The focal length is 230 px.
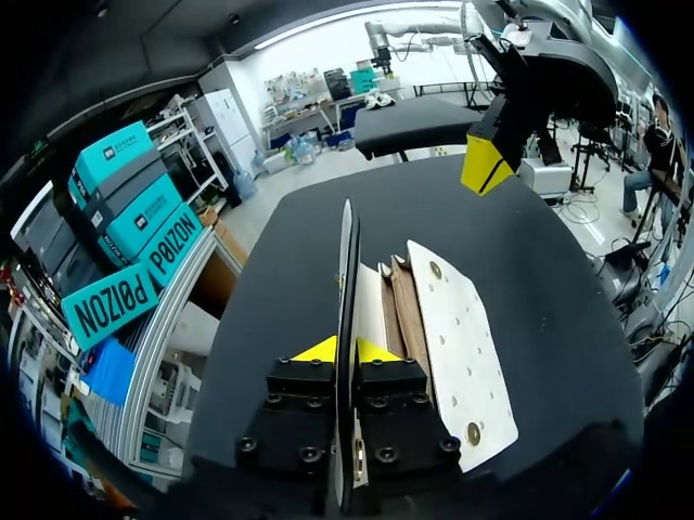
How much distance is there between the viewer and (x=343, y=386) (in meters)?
0.08

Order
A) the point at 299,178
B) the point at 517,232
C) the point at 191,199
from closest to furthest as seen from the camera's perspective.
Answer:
1. the point at 517,232
2. the point at 191,199
3. the point at 299,178

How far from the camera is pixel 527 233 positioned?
1.052ft

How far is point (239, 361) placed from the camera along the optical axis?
327mm

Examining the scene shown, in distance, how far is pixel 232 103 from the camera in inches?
137.89

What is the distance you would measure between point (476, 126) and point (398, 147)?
91.8cm

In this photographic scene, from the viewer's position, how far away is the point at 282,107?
4193 millimetres

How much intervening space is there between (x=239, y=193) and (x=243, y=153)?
96.3 centimetres

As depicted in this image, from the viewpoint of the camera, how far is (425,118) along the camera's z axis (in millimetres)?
1003

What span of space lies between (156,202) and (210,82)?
5038 millimetres

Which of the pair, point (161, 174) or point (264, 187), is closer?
point (161, 174)

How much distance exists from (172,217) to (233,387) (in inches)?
29.96

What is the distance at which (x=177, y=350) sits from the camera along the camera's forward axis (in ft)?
2.92

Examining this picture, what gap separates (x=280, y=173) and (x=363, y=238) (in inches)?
160.38

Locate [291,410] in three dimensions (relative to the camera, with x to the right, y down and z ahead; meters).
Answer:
(-0.019, 0.053, 0.065)

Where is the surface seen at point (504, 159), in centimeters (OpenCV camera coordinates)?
(12.3, -7.6, 13.5)

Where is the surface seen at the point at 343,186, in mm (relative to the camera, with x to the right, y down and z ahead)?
(-10, -209, 653)

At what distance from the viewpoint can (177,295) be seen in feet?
2.08

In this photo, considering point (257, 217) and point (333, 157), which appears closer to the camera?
point (257, 217)

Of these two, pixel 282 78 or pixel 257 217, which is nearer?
pixel 257 217

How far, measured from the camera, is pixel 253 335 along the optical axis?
1.179 feet

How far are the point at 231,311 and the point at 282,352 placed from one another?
0.17 meters

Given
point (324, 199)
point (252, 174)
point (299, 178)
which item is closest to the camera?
point (324, 199)
